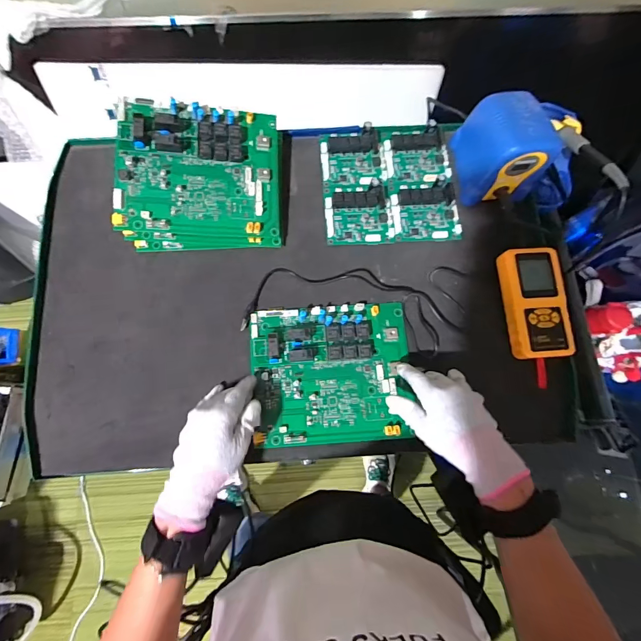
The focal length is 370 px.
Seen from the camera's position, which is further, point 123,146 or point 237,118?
point 237,118

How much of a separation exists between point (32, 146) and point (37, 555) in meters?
1.198

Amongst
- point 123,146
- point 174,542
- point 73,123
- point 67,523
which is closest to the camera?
point 174,542

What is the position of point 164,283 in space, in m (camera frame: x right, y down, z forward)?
(-0.203, -0.049, 0.471)

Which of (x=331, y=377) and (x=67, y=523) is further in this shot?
(x=67, y=523)

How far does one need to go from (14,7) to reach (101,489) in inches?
51.02

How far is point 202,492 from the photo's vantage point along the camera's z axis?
33.3 cm

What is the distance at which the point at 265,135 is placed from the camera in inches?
19.57

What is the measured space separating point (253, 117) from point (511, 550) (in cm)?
56.7

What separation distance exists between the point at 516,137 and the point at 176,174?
41.7 centimetres

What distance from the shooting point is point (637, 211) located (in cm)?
85.5

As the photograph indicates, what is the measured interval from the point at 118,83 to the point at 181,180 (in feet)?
1.602

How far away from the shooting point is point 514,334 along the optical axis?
1.618 ft

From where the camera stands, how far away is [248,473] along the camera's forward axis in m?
1.217

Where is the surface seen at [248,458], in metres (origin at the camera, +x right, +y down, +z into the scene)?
(-0.087, 0.165, 0.442)

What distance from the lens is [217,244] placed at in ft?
1.630

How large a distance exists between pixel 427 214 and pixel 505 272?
0.132m

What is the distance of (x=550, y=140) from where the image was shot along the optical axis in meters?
0.460

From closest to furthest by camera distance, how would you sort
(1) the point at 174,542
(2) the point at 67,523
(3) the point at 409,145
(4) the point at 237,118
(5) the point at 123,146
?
(1) the point at 174,542
(5) the point at 123,146
(4) the point at 237,118
(3) the point at 409,145
(2) the point at 67,523

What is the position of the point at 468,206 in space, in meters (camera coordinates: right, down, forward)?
(0.206, -0.161, 0.539)

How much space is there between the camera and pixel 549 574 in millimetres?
330

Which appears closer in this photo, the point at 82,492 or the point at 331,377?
the point at 331,377

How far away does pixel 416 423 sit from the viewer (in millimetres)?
395
